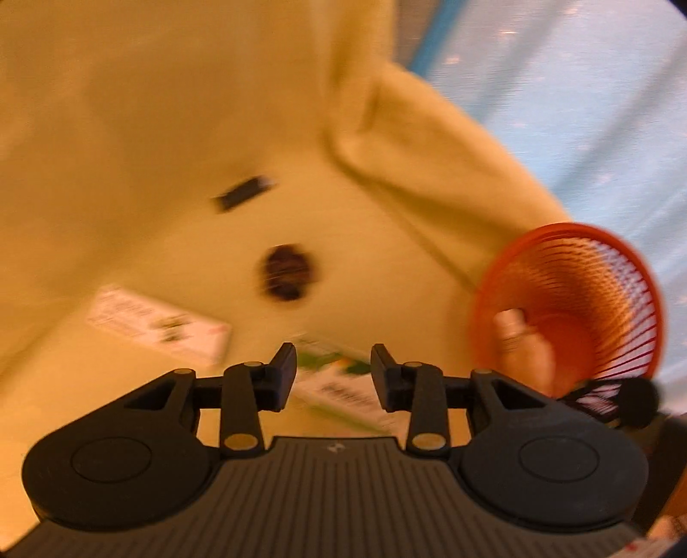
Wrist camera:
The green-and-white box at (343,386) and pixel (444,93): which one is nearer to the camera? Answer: green-and-white box at (343,386)
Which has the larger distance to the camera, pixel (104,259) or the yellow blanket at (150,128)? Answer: pixel (104,259)
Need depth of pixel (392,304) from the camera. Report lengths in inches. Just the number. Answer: 14.2
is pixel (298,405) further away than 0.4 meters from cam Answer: No
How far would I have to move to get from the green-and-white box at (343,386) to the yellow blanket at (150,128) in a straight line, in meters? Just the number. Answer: 0.265
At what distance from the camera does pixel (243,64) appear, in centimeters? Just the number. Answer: 22.4
